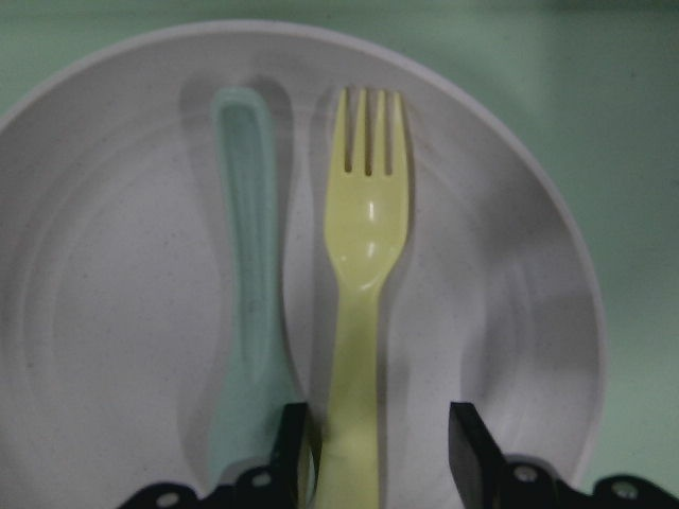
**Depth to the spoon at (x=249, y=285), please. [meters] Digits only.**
0.155

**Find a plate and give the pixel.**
(x=107, y=317)

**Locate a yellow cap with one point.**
not in frame

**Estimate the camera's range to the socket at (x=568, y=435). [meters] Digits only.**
no socket in view

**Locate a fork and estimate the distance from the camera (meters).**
(x=367, y=245), 0.147m

